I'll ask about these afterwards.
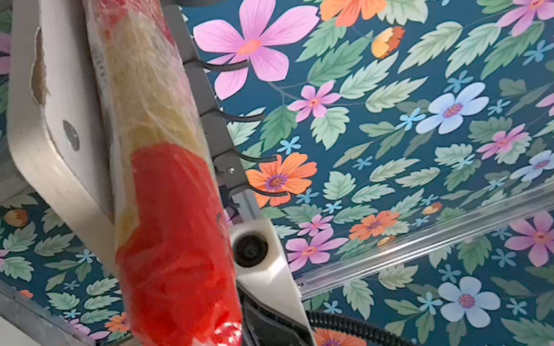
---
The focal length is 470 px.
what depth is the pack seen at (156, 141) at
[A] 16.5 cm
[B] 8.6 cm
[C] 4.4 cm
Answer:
A
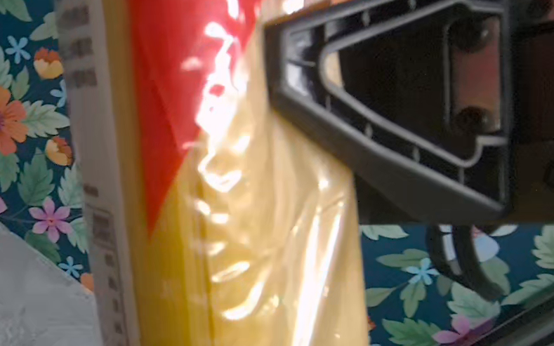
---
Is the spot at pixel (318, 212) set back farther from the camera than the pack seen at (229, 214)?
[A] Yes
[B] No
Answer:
A
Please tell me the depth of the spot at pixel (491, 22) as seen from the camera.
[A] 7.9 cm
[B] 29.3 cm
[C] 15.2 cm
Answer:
C
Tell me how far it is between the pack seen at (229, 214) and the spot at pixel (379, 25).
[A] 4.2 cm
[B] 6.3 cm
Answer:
B
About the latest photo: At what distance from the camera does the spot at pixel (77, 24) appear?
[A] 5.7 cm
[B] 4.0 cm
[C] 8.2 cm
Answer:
C
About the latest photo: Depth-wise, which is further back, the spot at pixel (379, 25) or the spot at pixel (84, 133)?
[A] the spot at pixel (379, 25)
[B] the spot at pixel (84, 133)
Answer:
A
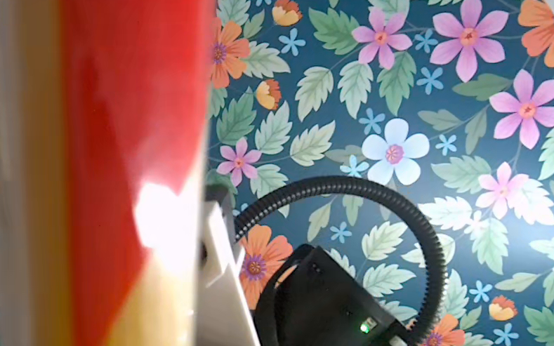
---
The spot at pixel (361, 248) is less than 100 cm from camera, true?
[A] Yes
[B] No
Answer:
A
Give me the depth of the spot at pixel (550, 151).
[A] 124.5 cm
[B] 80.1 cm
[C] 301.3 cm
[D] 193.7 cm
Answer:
B
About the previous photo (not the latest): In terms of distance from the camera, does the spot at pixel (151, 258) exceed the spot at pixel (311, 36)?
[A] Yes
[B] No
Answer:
B
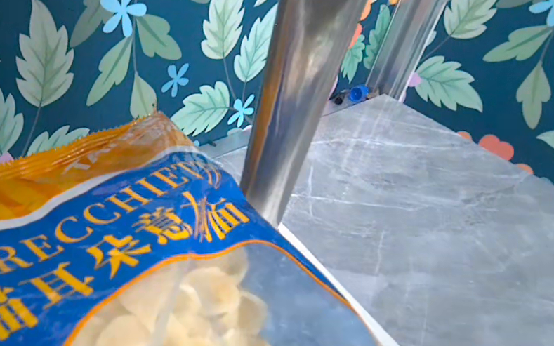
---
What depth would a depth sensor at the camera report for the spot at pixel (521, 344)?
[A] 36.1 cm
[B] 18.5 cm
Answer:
A
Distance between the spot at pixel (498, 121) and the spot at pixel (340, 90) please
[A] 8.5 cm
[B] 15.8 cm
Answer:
B
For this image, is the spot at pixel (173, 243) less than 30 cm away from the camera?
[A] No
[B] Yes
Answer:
B
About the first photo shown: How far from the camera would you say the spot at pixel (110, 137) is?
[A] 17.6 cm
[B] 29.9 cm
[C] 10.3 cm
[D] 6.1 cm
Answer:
A
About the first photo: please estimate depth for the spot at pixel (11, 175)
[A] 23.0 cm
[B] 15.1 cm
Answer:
B
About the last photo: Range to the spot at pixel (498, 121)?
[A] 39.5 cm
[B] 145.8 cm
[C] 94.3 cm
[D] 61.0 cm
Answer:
D
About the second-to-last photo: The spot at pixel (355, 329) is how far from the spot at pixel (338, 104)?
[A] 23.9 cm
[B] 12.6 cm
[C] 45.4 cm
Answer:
C
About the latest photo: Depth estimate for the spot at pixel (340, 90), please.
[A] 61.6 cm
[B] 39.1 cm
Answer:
A
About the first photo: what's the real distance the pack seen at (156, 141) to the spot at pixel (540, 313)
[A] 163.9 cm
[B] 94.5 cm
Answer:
B
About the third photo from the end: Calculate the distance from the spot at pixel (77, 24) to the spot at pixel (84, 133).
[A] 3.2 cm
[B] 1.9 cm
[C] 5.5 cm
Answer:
B
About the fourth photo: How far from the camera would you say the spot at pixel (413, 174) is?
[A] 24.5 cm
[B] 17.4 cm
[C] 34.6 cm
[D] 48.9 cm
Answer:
D
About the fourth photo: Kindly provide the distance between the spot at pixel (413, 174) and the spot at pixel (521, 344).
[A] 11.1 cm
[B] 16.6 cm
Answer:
B
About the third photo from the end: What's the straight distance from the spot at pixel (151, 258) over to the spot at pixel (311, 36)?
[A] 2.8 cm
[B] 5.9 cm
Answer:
B
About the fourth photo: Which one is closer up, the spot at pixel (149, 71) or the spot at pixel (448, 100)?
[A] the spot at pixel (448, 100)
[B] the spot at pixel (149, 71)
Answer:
B
